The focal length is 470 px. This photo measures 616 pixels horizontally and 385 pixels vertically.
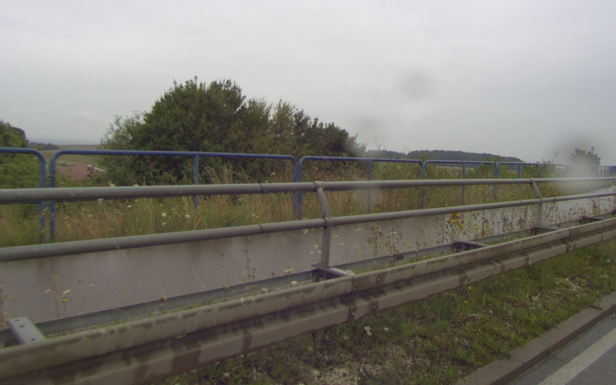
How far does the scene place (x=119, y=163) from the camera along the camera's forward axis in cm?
2806

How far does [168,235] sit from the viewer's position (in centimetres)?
647

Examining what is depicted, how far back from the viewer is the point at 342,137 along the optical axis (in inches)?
1546

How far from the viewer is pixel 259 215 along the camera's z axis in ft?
24.8

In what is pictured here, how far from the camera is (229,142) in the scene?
30.4 meters

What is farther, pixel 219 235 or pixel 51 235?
pixel 219 235

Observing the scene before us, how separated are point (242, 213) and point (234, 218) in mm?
142

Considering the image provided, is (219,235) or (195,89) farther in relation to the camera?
(195,89)

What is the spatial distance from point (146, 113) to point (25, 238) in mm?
26441

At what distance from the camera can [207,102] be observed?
98.2 feet

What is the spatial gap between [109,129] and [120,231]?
26626mm

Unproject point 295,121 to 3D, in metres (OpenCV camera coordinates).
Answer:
(-1.04, -5.48, 37.08)

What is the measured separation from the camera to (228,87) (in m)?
34.5

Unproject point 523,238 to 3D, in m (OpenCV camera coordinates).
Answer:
(3.00, 0.61, 6.83)

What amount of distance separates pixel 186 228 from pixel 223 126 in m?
26.5

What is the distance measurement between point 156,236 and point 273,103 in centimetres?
2916

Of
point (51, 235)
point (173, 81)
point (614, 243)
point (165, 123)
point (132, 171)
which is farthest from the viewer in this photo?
point (173, 81)

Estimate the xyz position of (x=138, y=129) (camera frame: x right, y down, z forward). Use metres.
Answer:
(-10.82, -3.83, 29.00)

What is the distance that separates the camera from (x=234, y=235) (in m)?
6.99

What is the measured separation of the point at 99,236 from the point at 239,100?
2885cm

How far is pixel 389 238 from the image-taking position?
7208 millimetres

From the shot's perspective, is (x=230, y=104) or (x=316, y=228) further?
(x=230, y=104)

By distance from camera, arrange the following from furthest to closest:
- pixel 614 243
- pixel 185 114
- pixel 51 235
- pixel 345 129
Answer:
pixel 345 129 > pixel 185 114 > pixel 614 243 > pixel 51 235
